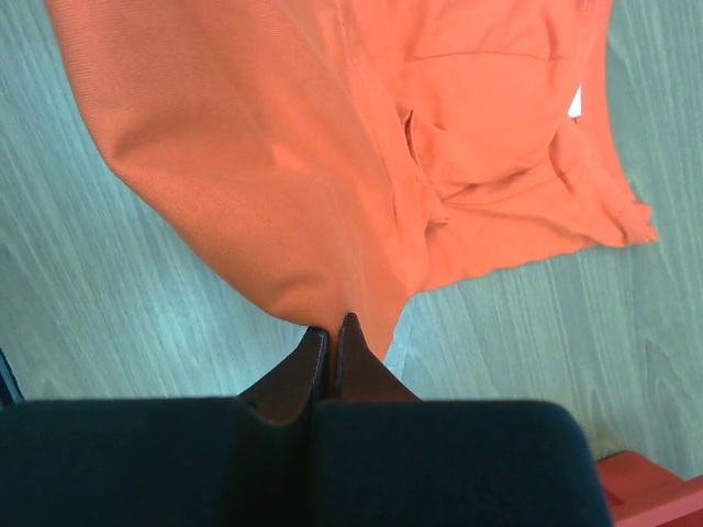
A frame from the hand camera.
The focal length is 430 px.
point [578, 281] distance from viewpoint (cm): 34.0
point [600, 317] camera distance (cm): 34.9
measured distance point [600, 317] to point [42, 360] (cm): 41.2
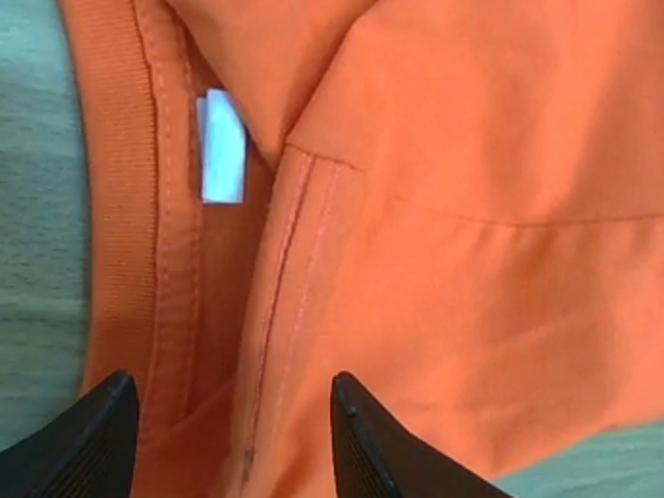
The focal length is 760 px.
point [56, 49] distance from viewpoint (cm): 16.7
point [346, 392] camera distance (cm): 13.2
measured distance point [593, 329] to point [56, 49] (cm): 15.3
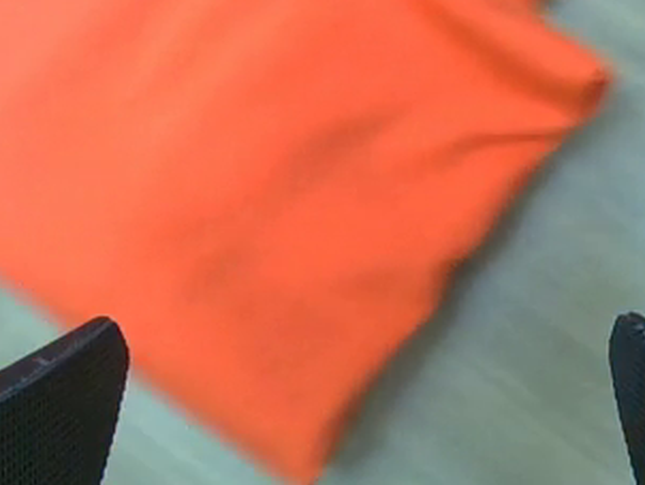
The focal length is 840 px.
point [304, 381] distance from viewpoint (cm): 26.5
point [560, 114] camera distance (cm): 24.7
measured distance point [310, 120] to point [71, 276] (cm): 9.8
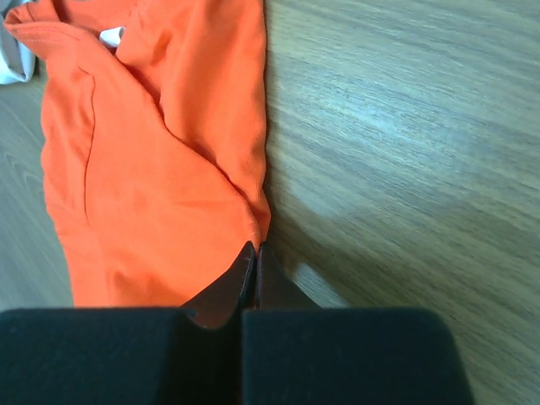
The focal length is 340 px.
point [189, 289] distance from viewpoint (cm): 19.0
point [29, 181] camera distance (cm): 35.7
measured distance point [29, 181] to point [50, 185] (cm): 13.5
